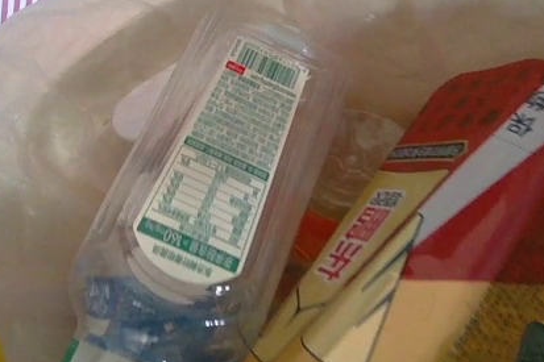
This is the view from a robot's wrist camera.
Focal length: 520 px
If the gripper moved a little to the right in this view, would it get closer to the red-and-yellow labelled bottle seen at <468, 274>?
yes
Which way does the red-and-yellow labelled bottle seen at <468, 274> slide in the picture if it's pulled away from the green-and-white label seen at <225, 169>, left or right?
right
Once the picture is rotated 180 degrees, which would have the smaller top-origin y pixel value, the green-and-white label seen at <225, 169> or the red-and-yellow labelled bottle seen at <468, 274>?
the red-and-yellow labelled bottle
